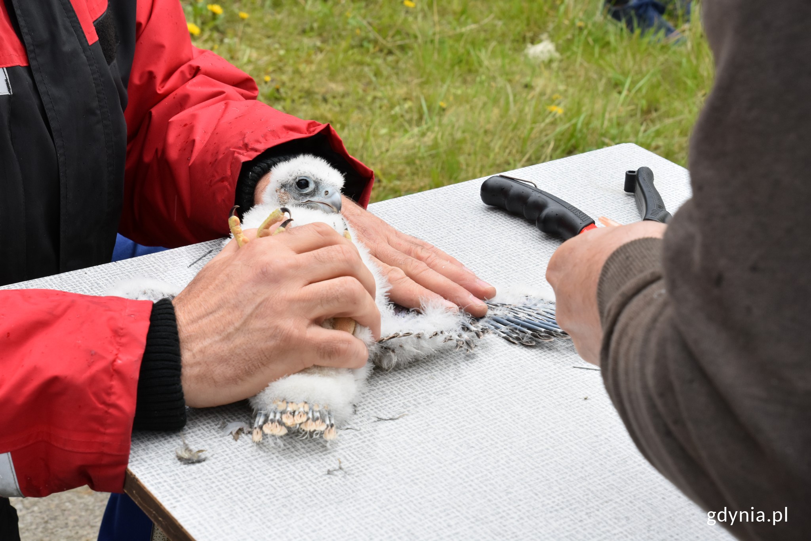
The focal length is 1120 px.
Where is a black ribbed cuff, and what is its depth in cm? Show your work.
Pixel: (161, 375)
Edge pixels: (158, 428), (163, 299)
Span in the image = sqrt((163 - 158)^2 + (428 - 299)^2) = 129 px
True span: about 9.4 cm
Distance = focal length * true span / span in the image = 1120 * 9.4 / 129 = 81.6 cm
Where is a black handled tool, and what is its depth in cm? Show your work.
Pixel: (535, 205)
Edge pixels: (482, 184), (594, 228)
Span in the image = sqrt((594 - 482)^2 + (228 - 184)^2) = 120 px
True span: about 12.0 cm
Distance = focal length * true span / span in the image = 1120 * 12.0 / 120 = 112.0 cm
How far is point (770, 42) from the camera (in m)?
0.586
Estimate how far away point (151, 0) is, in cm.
114.0
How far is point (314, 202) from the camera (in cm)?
97.9
